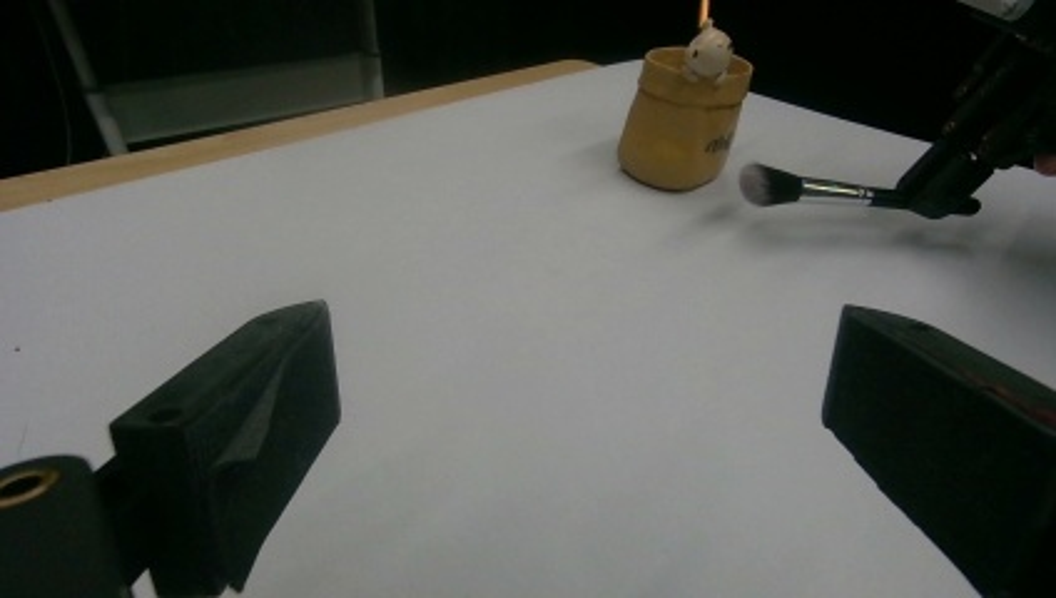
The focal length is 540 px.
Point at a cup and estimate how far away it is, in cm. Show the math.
Location: (683, 118)
Opposite edges: (634, 104), (732, 132)
Apparent span = sqrt((732 - 634)^2 + (132 - 104)^2) = 102 px
Real span: about 6.9 cm
Distance from the camera = focal length * real span / apparent span = 540 * 6.9 / 102 = 36.5 cm
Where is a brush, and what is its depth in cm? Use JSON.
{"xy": [798, 190], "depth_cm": 31.8}
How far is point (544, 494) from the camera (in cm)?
18.7
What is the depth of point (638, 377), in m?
0.235
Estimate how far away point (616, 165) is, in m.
0.409
